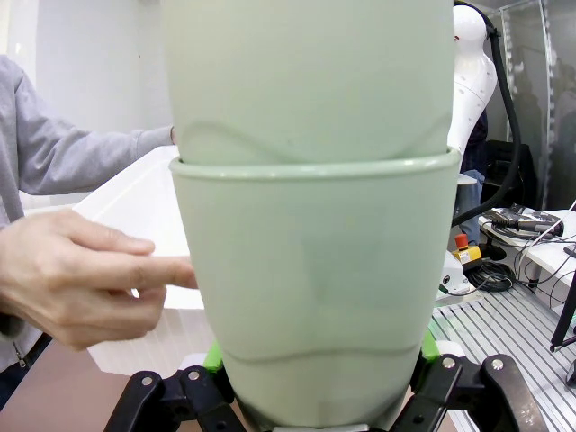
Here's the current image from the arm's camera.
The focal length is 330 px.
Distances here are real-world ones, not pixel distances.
Calculate the distance from point <553, 110> to point <58, 414>.
Answer: About 3516 millimeters apart.
Please tell me the depth of point <58, 414> as seen from the camera.
Answer: That's 300 millimeters.
Point <276, 314> is how far from the camera?
Answer: Point <276, 314> sits about 73 millimeters away.
Say whether point <52, 34> is located less than 3000 millimeters from the camera that shot this. Write 1 for yes and 0 for no.
Answer: 1
Camera distance of point <337, 391>?
Answer: Close to 83 millimeters.
I need the actual distance from point <272, 244> to point <324, 60>, not the on-screen one.
Answer: Close to 37 millimeters.
ok so point <553, 110> and point <272, 244>, which one is further away from the camera in this shot
Answer: Point <553, 110>, by depth.
